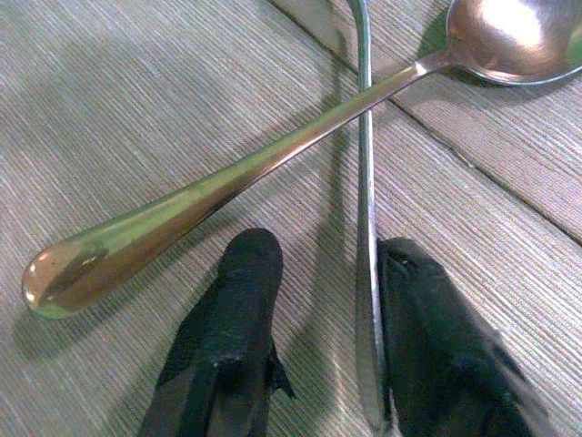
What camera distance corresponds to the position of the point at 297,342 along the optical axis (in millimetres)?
104

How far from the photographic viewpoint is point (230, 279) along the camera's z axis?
0.243 ft

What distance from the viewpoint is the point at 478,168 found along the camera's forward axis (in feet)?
0.37

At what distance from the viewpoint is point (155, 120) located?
0.424 ft

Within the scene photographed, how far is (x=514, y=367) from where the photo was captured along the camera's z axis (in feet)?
0.20

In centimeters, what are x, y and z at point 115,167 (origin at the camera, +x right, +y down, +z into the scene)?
(-6.1, -1.8, 12.6)

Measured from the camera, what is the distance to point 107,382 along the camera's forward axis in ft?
0.34

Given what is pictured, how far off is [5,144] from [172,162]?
0.06m

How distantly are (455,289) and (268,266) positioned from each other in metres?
0.04

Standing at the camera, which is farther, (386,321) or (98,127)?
(98,127)

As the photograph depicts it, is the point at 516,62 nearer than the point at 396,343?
No

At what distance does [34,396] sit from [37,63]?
120 millimetres

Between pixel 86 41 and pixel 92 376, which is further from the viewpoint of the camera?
pixel 86 41

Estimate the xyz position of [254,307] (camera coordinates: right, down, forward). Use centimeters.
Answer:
(-0.7, 1.6, 6.8)

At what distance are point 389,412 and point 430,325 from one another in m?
0.03

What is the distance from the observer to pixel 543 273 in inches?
4.12

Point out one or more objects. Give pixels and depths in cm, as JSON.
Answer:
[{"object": "spoon", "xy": [273, 155], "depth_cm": 10.2}, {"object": "fork", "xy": [366, 274], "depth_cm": 9.6}]

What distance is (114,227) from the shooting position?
8.7cm
